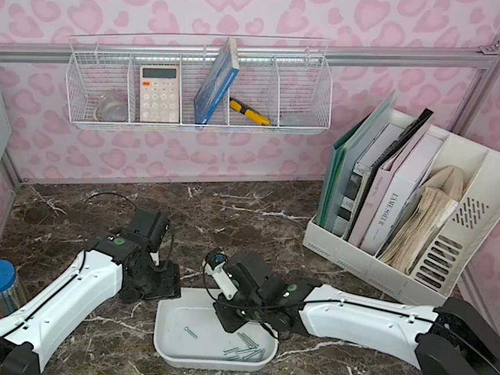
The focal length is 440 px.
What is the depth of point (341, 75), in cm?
103.4
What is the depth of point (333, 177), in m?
0.90
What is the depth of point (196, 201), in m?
1.19
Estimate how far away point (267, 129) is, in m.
0.98
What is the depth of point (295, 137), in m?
1.18
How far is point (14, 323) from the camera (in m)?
0.48
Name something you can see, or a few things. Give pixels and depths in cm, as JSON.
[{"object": "white file organizer rack", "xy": [455, 219], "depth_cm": 105.4}, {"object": "green folder", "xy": [346, 152], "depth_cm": 84.2}, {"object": "beige paper bundle", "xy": [438, 201], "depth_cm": 88.2}, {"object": "white pink calculator", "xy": [159, 85], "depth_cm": 97.1}, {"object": "clear tape roll", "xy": [108, 111], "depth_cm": 95.6}, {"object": "pink white book", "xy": [406, 167], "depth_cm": 88.9}]
